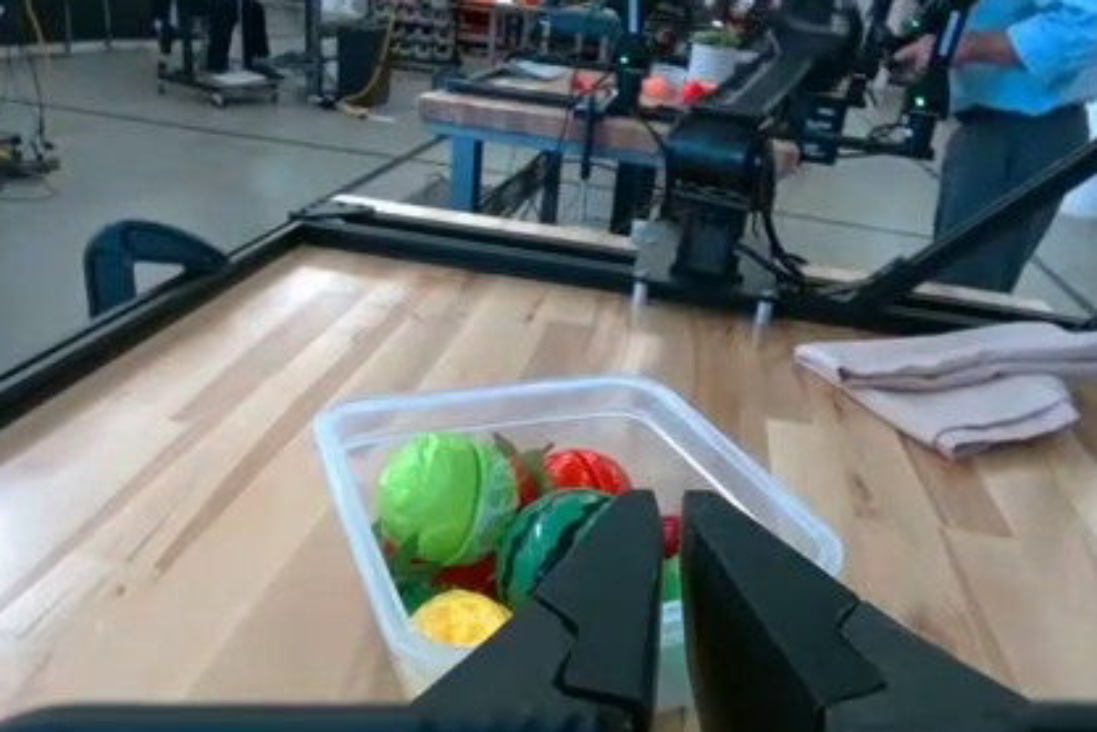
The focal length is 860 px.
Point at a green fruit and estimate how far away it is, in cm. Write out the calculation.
Location: (551, 525)
Edge pixels: (500, 580), (585, 490)
Size in the image = √((585 − 500)² + (580 − 490)²) = 124 px
True size ≈ 4.6 cm
Distance = focal length × true size / size in the image = 860 × 4.6 / 124 = 31.9 cm
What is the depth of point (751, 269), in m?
0.768
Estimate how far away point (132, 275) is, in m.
0.632
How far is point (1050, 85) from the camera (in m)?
1.602
